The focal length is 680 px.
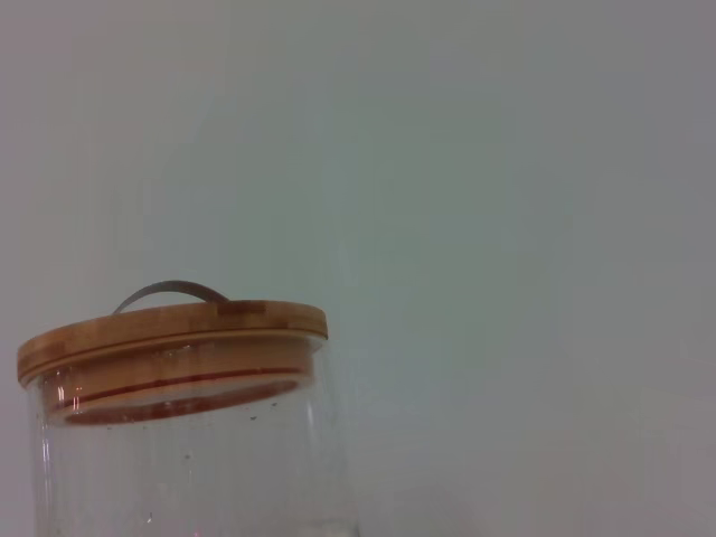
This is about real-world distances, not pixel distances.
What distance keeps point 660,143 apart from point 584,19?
0.090 metres

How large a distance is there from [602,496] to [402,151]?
0.759ft

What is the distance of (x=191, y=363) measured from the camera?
0.971 feet

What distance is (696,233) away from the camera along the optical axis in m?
0.394

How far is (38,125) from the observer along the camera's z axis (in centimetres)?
44.1

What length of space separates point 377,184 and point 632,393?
0.631 feet

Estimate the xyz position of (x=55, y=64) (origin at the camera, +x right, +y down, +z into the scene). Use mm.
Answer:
(-202, -135, 447)

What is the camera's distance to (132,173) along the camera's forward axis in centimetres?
43.4

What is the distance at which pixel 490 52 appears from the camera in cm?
42.3

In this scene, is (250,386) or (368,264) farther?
(368,264)

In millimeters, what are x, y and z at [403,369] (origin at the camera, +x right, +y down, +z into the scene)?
(22, 59, 402)

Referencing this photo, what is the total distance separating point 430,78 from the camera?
42.6 cm

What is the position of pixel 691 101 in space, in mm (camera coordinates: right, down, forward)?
(192, -100, 404)

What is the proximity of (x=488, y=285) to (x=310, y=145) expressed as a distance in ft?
0.463

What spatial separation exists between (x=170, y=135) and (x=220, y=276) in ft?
0.322

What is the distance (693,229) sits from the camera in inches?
15.53

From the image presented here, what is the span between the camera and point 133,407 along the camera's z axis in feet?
1.021

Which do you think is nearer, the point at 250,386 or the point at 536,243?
the point at 250,386

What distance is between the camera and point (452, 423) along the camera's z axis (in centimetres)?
39.6

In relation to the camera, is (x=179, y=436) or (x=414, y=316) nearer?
(x=179, y=436)

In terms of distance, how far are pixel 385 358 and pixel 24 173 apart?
0.846ft
